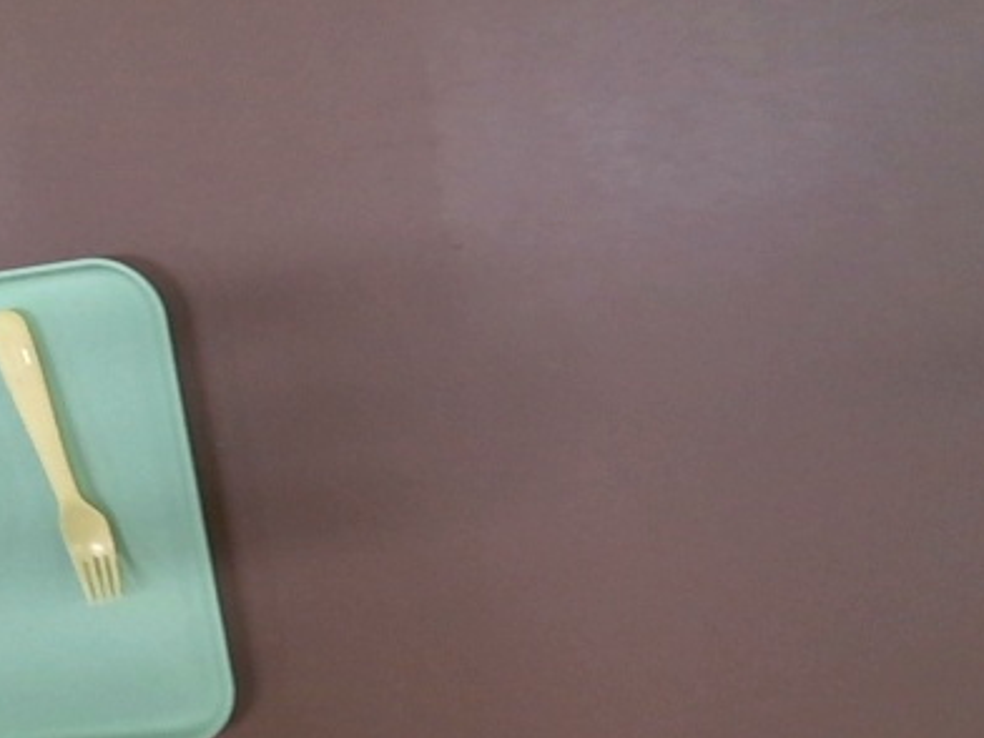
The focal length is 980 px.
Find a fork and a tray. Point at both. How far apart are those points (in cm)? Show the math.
Fork: pixel (84, 523), depth ~ 51.1 cm
Tray: pixel (1, 671), depth ~ 53.6 cm
Gap in the image plane ~ 10.0 cm
Depth gap = 53.6 - 51.1 = 2.5 cm
Straight-line distance = sqrt(gap in the image plane**2 + depth gap**2) = sqrt(10.0**2 + 2.5**2) = 10.3 cm
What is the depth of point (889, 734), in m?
0.514
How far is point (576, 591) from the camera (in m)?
0.509
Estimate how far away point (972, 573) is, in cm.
49.3
